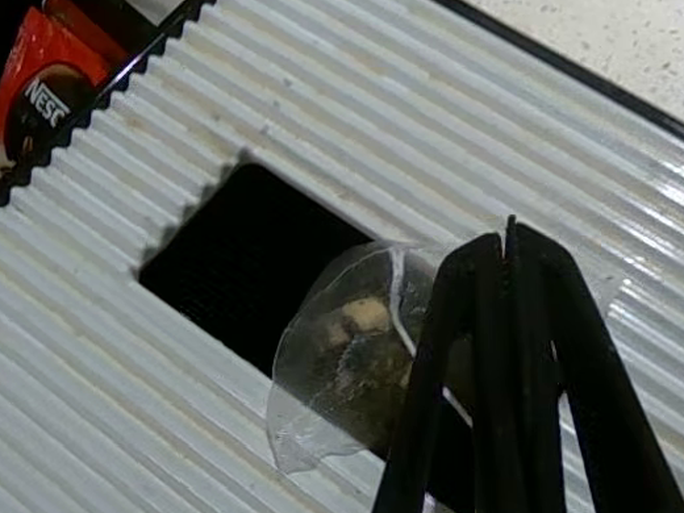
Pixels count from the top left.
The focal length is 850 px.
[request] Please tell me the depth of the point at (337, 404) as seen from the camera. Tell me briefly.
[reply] I'd estimate 13.3 cm.
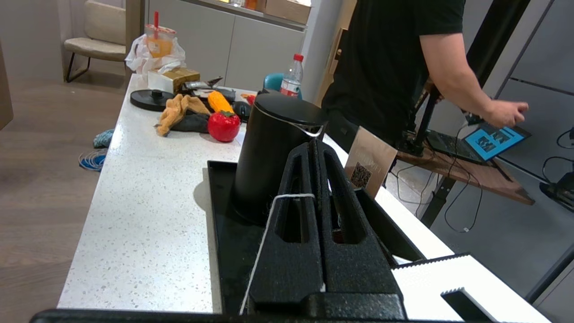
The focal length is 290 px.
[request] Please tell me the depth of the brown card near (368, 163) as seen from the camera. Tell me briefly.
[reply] I'd estimate 50.3 cm.
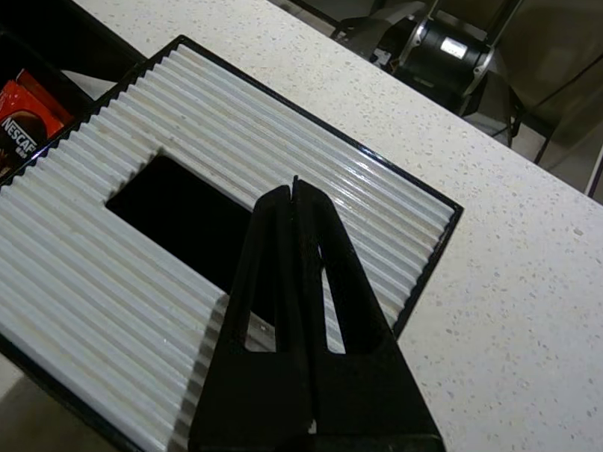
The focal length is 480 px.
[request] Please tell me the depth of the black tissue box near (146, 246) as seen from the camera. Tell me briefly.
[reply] I'd estimate 14.8 cm.
